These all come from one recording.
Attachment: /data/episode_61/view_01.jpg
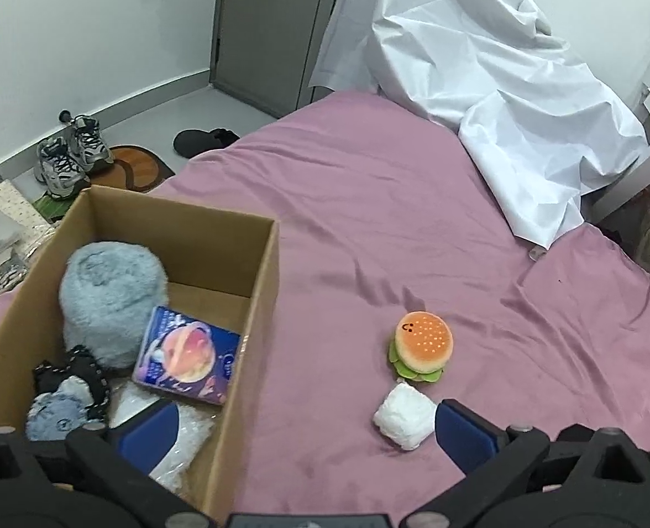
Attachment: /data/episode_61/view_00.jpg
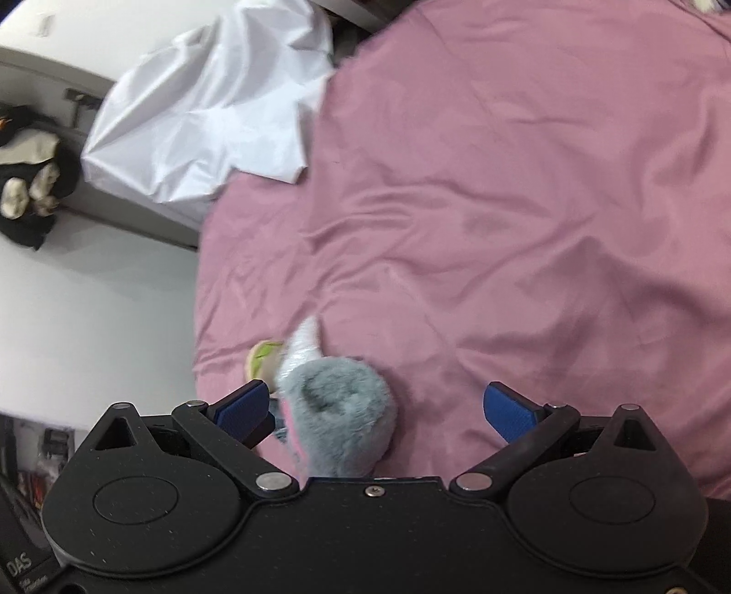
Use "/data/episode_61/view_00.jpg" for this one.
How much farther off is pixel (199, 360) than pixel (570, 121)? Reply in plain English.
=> 34.3 cm behind.
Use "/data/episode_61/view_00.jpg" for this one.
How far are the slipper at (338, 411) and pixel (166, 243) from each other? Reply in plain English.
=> About 164.5 cm apart.
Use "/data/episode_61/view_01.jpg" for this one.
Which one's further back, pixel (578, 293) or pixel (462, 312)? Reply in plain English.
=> Pixel (578, 293) is deeper.
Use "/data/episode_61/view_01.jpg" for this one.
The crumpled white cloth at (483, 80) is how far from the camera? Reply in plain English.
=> Somewhere near 66.4 cm.
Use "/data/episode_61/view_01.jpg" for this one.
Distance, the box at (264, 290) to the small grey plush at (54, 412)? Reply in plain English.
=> Roughly 15.9 cm in a straight line.
